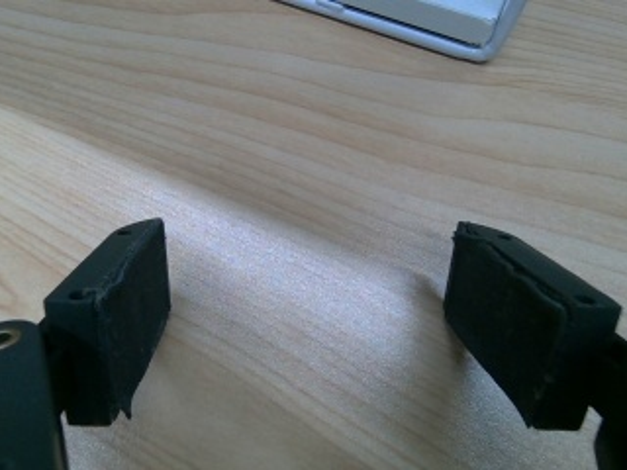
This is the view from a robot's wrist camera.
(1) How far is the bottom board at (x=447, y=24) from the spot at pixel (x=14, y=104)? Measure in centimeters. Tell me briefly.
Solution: Between the bottom board at (x=447, y=24) and the spot at pixel (x=14, y=104), the distance is 14.3 centimeters.
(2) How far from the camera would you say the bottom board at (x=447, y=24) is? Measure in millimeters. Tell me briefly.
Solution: The distance between the lens and the bottom board at (x=447, y=24) is 144 millimeters.
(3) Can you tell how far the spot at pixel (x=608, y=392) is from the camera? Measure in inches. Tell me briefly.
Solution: From the lens, the spot at pixel (x=608, y=392) is about 2.6 inches away.
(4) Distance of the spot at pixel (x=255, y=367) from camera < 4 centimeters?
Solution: no
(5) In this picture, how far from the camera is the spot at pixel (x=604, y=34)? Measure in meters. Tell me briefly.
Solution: Looking through the camera, the spot at pixel (x=604, y=34) is about 0.166 meters away.
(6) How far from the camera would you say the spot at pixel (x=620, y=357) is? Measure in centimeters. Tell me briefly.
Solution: The spot at pixel (x=620, y=357) lies at roughly 6.8 centimeters from the camera.
